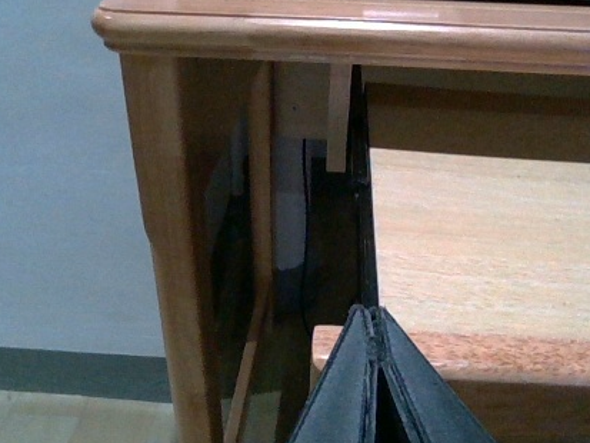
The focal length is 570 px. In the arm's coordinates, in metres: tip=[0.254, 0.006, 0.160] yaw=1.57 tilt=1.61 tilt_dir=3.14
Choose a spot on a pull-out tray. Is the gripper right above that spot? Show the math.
Pull-out tray: pixel (532, 227)
Spot straight below the gripper: below the picture
Error right in the picture ≈ 0.108 m
Error up in the picture ≈ 0.176 m
Picture right, in the arm's axes = (cos(yaw), sin(yaw)) = (cos(1.57), sin(1.57)) = (0.001, 1.000)
Picture up, in the arm's axes = (-sin(yaw), cos(yaw)) = (-1.000, 0.001)
Move = error right · picture right + error up · picture up = 0.108 · (0.001, 1.000) + 0.176 · (-1.000, 0.001) = (-0.176, 0.108) m
New position = tip + move = (0.254, 0.006) + (-0.176, 0.108) = (0.078, 0.114) m
Length of the move = √((-0.176)² + 0.108²) = 0.206 m
Lined up (within 0.02 m)? 0.206 ≥ 0.02, so no
